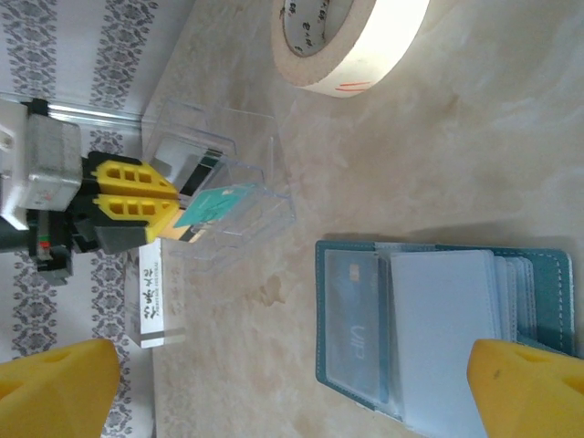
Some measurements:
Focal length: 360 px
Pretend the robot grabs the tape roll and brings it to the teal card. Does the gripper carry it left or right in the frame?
left
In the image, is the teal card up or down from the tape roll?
down
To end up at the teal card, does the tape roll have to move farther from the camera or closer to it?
farther
